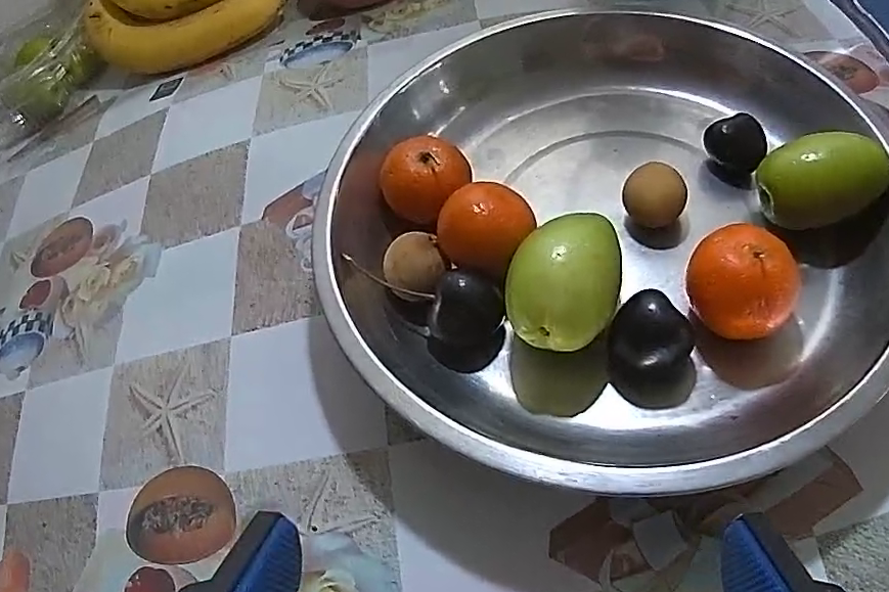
Please state which is smaller in reality, the green fruit @ (563, 284) or the small tan fruit @ (654, 192).
(A) the green fruit
(B) the small tan fruit
B
Up or down in the image: which way must the metal tray @ (558, 104) move to reach the green fruit @ (563, 284)?
(A) up
(B) down
B
Which horizontal direction should the small tan fruit @ (654, 192) be moved so that it is in the centre of the image, not off to one side?
(A) left
(B) right
A
To get the small tan fruit @ (654, 192) onto the green fruit @ (563, 284), is the required image direction down or up?
(A) down
(B) up
A
